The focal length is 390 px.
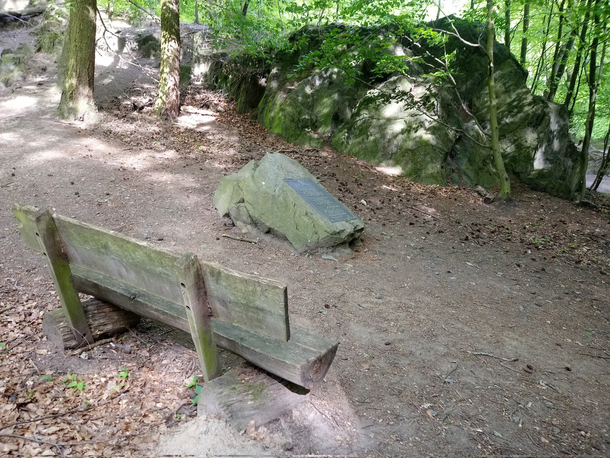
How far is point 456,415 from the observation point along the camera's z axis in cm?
320

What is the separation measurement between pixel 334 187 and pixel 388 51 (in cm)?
536

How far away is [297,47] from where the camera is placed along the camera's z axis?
12.7m

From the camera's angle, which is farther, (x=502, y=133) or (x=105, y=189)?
(x=502, y=133)

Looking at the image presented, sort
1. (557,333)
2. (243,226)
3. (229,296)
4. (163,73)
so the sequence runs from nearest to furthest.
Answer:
(229,296)
(557,333)
(243,226)
(163,73)

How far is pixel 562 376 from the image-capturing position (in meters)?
3.81

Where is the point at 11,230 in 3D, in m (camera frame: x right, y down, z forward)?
(-4.32, 0.02, 5.80)

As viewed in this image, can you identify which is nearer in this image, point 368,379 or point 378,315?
point 368,379

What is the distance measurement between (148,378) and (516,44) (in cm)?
2054

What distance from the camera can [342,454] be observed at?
266 centimetres

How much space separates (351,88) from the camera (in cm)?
1255

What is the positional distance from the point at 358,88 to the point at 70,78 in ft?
26.5

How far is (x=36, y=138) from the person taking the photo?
30.0ft

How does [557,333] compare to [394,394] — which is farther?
[557,333]

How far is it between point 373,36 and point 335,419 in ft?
30.3

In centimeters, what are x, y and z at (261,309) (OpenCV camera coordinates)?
(-26, 47, 228)

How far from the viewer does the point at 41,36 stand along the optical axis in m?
14.4

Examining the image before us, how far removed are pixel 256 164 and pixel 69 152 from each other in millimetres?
4602

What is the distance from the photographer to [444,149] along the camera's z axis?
428 inches

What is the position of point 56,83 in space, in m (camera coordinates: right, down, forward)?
(-7.73, -4.54, 12.23)

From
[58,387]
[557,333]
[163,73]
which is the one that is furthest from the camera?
[163,73]

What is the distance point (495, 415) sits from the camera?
10.6 feet

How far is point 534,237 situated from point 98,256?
25.6 ft
